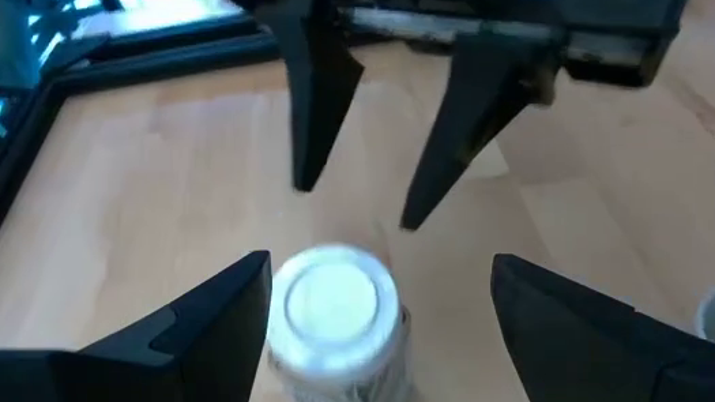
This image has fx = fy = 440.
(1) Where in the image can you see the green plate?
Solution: I can't find the green plate in this picture.
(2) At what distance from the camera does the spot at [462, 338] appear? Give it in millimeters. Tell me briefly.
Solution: Roughly 241 mm from the viewpoint.
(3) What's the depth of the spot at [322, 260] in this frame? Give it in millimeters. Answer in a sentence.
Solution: I'd estimate 153 mm.
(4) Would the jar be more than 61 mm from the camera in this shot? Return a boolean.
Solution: true
